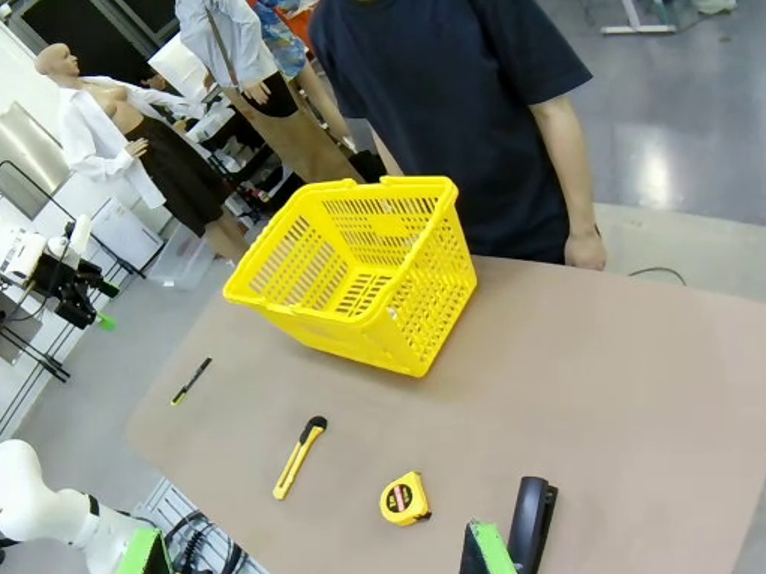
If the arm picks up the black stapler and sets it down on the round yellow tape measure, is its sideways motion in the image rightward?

no

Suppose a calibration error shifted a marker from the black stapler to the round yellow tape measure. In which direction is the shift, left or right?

left

